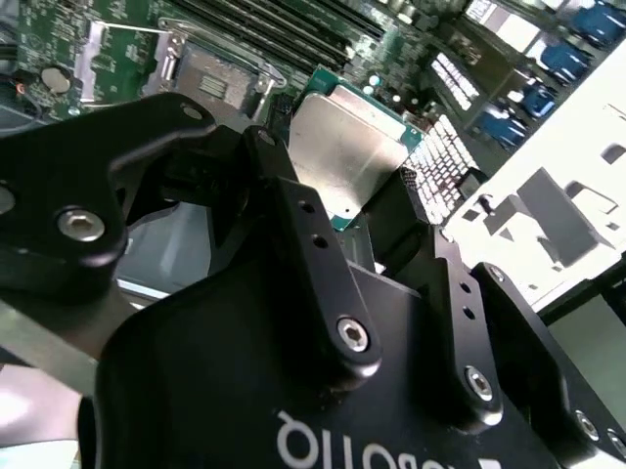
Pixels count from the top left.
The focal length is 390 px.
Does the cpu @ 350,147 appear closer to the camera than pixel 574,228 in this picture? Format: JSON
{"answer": true}
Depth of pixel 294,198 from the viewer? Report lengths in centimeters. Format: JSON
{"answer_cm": 9.0}
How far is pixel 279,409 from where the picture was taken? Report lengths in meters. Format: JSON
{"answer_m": 0.060}
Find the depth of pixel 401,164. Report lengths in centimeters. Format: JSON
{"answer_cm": 15.8}
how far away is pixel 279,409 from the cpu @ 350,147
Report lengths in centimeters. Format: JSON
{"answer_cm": 11.0}
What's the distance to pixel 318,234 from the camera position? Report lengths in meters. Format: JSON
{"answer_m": 0.085}
